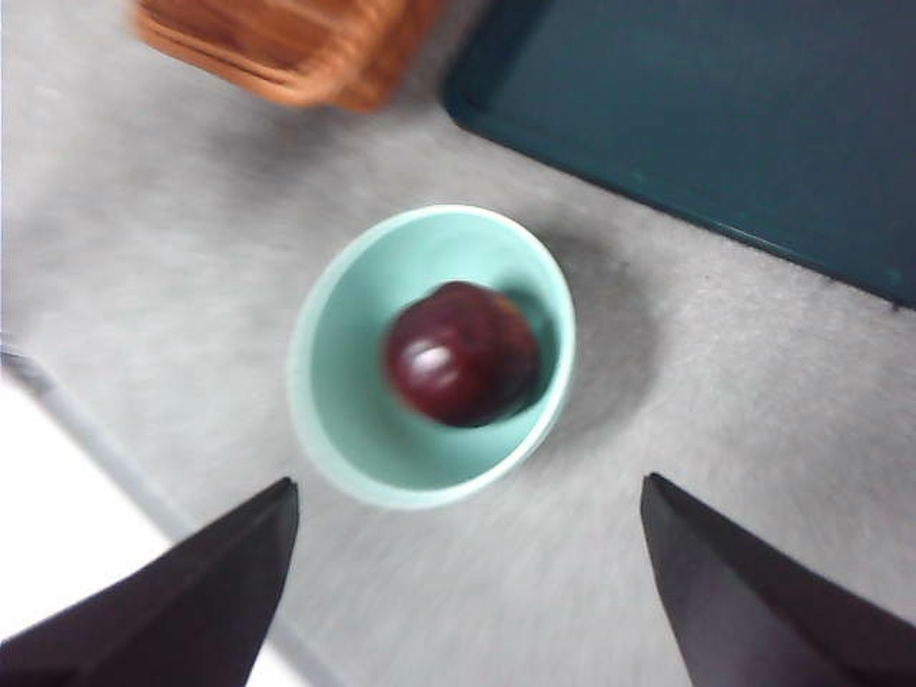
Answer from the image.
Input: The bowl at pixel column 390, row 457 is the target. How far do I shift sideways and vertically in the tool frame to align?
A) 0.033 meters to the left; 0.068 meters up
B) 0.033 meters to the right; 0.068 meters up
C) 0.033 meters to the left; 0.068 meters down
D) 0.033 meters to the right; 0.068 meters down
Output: C
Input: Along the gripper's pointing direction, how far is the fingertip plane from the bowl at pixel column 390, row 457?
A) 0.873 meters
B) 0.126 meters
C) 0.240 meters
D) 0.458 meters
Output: B
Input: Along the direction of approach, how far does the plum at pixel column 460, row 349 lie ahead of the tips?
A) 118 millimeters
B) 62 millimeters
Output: A
